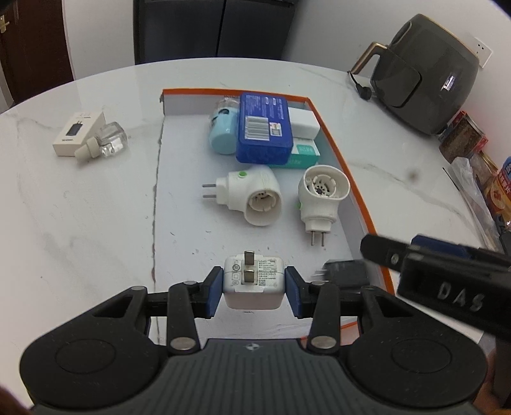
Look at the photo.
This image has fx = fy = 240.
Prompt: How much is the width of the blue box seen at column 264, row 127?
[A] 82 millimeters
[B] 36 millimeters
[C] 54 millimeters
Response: C

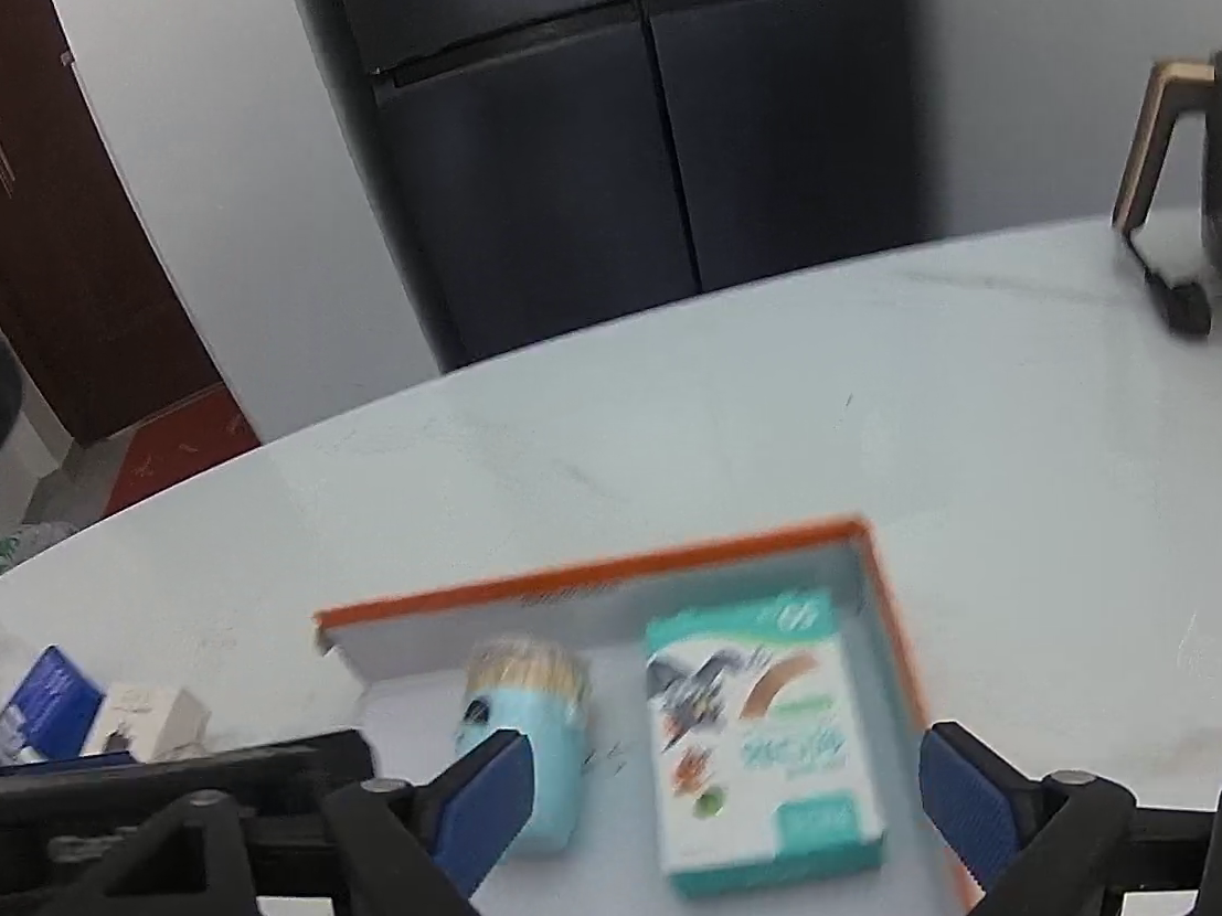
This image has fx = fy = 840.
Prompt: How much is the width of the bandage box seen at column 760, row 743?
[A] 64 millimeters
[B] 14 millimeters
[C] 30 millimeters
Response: A

